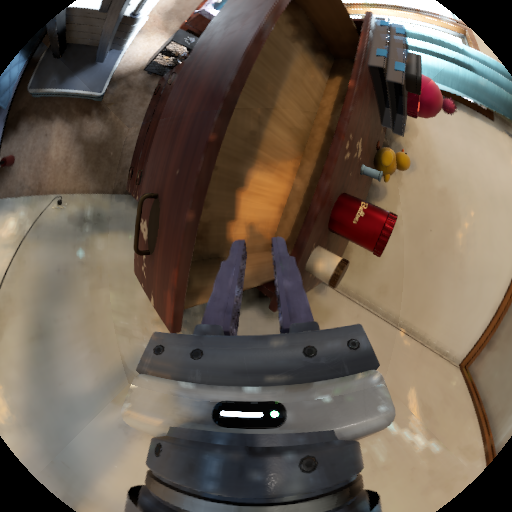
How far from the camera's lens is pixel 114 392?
165mm

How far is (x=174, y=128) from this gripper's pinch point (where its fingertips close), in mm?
181

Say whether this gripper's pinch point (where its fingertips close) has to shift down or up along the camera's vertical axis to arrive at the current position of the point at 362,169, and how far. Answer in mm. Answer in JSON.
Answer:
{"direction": "up", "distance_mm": 227}

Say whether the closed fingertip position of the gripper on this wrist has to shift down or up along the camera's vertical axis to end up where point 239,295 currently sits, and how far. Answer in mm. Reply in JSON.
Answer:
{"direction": "down", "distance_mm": 32}

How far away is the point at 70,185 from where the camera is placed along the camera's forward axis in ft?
2.564

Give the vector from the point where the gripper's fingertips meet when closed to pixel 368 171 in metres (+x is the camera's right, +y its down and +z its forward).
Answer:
(0.301, -0.220, 0.242)

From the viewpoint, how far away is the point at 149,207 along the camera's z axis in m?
0.229

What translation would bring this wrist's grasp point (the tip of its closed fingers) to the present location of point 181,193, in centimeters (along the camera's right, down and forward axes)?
(-7.6, -5.4, 0.2)

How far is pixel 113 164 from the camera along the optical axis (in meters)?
0.975

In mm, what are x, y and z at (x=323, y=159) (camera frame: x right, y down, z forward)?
(198, -283, 478)

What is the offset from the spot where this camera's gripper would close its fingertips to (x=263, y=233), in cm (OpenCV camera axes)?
(2.0, -5.9, 39.3)

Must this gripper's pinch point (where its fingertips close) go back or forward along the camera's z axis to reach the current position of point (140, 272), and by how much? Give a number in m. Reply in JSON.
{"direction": "forward", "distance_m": 0.110}

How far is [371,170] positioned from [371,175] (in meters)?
0.014

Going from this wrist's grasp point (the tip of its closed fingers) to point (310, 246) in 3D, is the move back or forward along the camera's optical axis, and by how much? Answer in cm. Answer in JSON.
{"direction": "forward", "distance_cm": 19.8}

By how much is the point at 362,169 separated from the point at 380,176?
0.054 m

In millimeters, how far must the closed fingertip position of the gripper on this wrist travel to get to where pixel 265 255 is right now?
419

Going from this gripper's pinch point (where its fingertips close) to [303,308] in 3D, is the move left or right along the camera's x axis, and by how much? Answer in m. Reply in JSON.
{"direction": "right", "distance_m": 0.019}

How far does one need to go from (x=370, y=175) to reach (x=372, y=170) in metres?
0.016

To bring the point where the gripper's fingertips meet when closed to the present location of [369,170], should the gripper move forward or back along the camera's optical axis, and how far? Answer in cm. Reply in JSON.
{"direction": "forward", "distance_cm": 24.0}

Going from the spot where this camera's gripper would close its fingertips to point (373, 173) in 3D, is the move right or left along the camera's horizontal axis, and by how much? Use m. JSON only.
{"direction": "right", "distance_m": 0.311}
